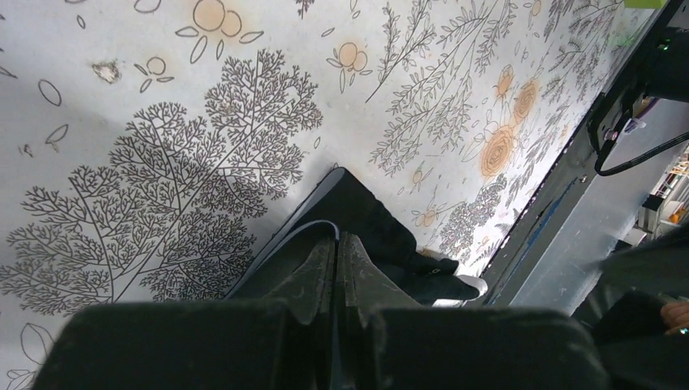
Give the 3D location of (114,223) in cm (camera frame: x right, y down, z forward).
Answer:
(-8.3, 0.9, 12.5)

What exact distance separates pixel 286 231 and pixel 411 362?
0.481 feet

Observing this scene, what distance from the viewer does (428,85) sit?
19.2cm

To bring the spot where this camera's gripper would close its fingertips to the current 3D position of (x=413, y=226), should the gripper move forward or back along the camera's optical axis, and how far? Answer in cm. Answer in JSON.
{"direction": "forward", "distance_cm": 9.1}

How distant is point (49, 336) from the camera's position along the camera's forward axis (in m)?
0.127

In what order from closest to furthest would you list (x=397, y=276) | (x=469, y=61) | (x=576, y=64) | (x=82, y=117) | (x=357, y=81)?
(x=82, y=117), (x=357, y=81), (x=469, y=61), (x=397, y=276), (x=576, y=64)

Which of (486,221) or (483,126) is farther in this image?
(486,221)

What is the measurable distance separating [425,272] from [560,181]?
0.218 metres

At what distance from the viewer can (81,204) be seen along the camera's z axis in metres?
0.116

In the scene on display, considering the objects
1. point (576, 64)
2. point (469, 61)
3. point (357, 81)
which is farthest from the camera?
point (576, 64)

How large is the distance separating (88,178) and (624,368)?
9.76 inches

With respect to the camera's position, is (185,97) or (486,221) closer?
(185,97)

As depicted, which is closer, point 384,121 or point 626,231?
point 384,121

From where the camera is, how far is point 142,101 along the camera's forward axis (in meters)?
0.114

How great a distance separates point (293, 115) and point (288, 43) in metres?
0.029

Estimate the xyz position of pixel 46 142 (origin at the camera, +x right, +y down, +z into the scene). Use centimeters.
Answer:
(-9.0, -1.7, 10.4)

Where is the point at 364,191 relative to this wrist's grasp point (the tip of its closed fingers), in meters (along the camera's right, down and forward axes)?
(0.012, -0.023, 0.042)

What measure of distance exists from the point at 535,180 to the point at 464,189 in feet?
0.391

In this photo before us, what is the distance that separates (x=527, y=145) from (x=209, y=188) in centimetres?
26.1

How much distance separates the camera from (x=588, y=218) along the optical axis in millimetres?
495

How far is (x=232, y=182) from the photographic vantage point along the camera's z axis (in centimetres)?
14.6

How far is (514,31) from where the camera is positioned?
0.217 metres

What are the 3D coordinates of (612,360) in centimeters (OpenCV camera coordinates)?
(13.7, 8.3, 17.8)

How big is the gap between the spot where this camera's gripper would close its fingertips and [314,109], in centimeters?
6.0

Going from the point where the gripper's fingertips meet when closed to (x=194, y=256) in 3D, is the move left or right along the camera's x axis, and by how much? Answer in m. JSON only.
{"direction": "left", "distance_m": 0.063}

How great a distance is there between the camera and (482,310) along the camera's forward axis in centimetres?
3.3

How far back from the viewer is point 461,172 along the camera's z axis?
24.9 cm
